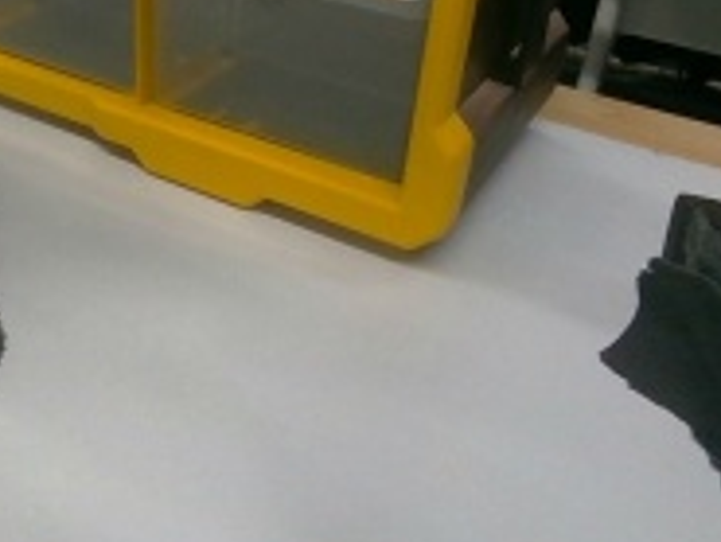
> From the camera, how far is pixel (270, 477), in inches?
8.9 in
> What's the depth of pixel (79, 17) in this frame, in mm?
336 mm
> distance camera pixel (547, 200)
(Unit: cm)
36.0 cm
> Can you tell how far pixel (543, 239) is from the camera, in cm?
33.6 cm
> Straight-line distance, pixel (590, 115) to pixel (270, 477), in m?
0.284 m
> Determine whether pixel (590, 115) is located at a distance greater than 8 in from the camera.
yes
